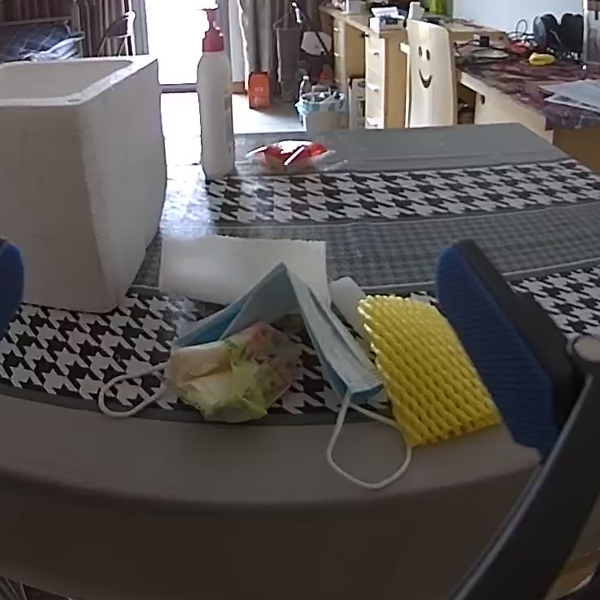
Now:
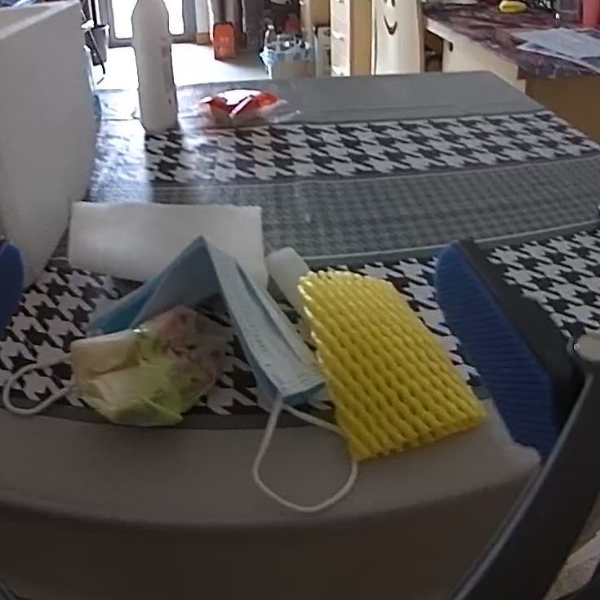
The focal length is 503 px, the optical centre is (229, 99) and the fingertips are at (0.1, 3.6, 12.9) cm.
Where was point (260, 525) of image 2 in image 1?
[332, 501]
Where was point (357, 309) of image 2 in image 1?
[408, 325]
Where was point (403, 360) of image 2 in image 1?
[447, 364]
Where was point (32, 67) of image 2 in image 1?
[126, 115]
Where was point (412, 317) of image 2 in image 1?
[454, 333]
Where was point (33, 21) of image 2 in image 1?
[126, 73]
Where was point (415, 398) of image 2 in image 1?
[457, 394]
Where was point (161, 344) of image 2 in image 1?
[246, 353]
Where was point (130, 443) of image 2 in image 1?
[218, 438]
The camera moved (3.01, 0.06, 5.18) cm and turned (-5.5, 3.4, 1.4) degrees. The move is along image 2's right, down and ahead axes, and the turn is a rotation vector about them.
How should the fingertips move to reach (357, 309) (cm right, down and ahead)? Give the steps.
Same point in image 1: (408, 325)
Lens distortion: too large to triangulate
Depth ≈ 23.9 cm
Right of the camera ≈ 6.6 cm
Down from the camera ≈ 11.0 cm
From the fingertips = (right, down, depth) - fingertips = (6.6, 11.0, 23.9) - (0.1, 3.6, 12.9) = (6.5, 7.4, 11.0) cm
Between the fingers? no
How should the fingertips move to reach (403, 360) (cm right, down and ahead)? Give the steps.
Same point in image 1: (447, 364)
Lens distortion: too large to triangulate
Depth ≈ 20.7 cm
Right of the camera ≈ 8.4 cm
Down from the camera ≈ 12.5 cm
From the fingertips = (right, down, depth) - fingertips = (8.4, 12.5, 20.7) - (0.1, 3.6, 12.9) = (8.3, 8.9, 7.8) cm
Between the fingers? no
